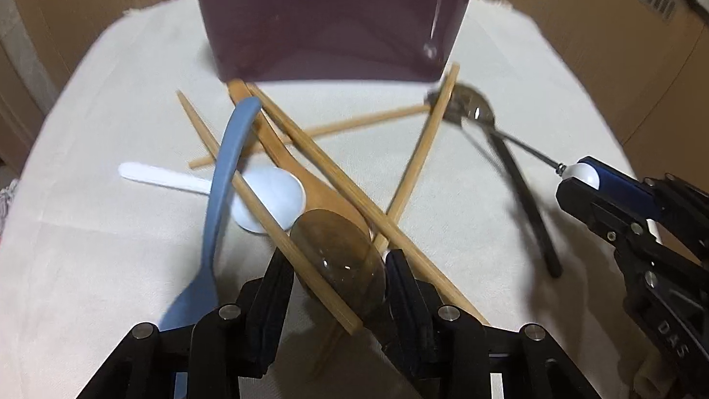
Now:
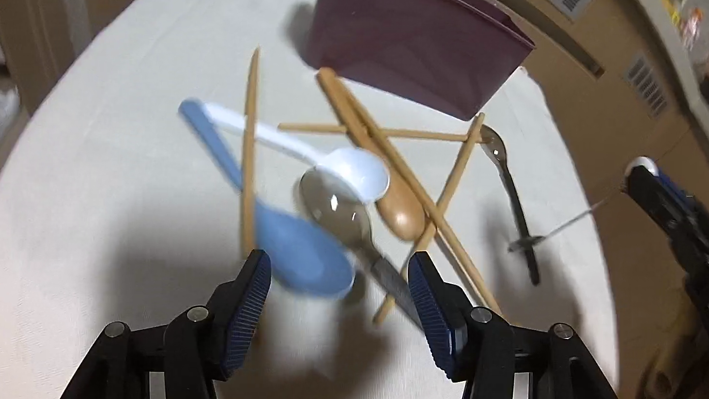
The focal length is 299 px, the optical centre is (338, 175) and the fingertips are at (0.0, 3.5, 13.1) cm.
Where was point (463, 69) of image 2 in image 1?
[411, 24]
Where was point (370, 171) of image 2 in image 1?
[283, 192]
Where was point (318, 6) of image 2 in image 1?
[204, 19]
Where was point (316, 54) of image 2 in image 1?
[229, 68]
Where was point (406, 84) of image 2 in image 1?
[349, 64]
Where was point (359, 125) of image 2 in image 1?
[276, 136]
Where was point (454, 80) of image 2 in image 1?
[405, 40]
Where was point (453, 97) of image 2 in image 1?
[409, 60]
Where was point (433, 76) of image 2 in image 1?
[382, 44]
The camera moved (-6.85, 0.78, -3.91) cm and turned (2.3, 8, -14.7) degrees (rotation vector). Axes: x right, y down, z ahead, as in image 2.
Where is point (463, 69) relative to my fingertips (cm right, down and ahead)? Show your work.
In image 1: (411, 24)
Lens distortion: too large to triangulate
Estimated depth ≈ 22.6 cm
Right of the camera ≈ 10.6 cm
Down from the camera ≈ -9.0 cm
Offset = (right, down, depth) - fingertips = (10.6, -9.0, 22.6) - (0.0, 3.5, 13.1) = (10.6, -12.5, 9.5) cm
Is that point where the fingertips would close? no
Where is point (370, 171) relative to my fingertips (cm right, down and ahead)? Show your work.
In image 1: (283, 192)
Lens distortion: small
Corrected for the turn = (283, 192) rotated by (-2.3, -8, 14.7) degrees = (234, 184)
Disparity in x = 234 - 370 = -136 px
Pixels from centre = 234 - 338 = -104 px
Depth = (focal length * move right - pixels from centre * move ahead) / disparity = (299 * (-6.85) - (-104) * (-3.91)) / (-136) = (-2048.15 - 406.64) / (-136) = -2454.79 / (-136) = 18.0 cm
Right of the camera = (x - centre x) * depth / focal length = (370 - 338) * 18.0 / 299 = 1.9 cm
Down from the camera = (y - centre y) * depth / focal length = (171 - 175) * 18.0 / 299 = -0.2 cm
Offset = (right, down, depth) - fingertips = (1.9, -0.2, 18.0) - (0.0, 3.5, 13.1) = (1.9, -3.7, 4.9) cm
Is that point where the fingertips would close? no
